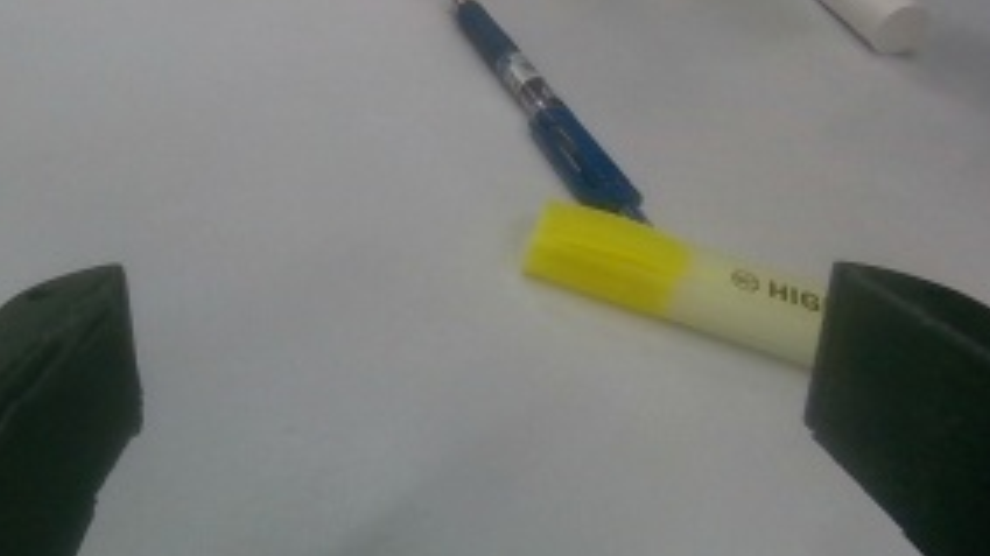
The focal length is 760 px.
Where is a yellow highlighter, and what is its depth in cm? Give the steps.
Position in the image: (596, 253)
Edges: (666, 317), (689, 247)
Span in pixels = sqrt((689 - 666)^2 + (317 - 247)^2) = 74 px
Physical span: about 2.0 cm
Depth = focal length * physical span / span in pixels = 760 * 2.0 / 74 = 20.5 cm
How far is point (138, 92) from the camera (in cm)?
25.2
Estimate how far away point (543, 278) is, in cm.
20.8
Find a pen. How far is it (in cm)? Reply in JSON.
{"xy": [596, 183], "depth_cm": 23.5}
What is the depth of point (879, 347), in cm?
8.0
